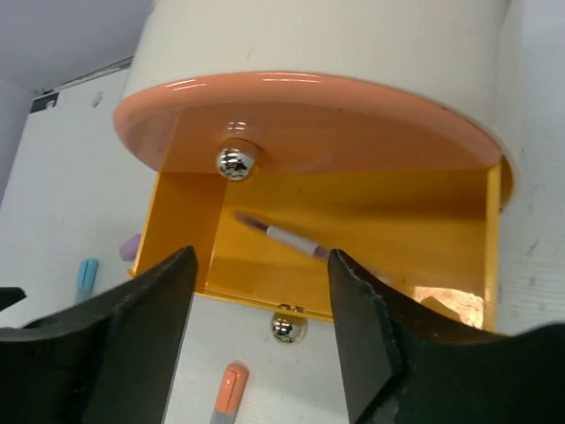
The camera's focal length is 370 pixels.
Any idea how far the thin purple-capped pen at 282,233 is from the peach-orange drawer at 306,125 (cm)? Roughly is fine. Just the number.
Answer: 15
Which is closer to the camera if you compare the peach-orange drawer at 306,125 and the thin purple-capped pen at 282,233?
Answer: peach-orange drawer
So which is further, the yellow drawer at 411,240 or the point at 119,175?
Answer: point at 119,175
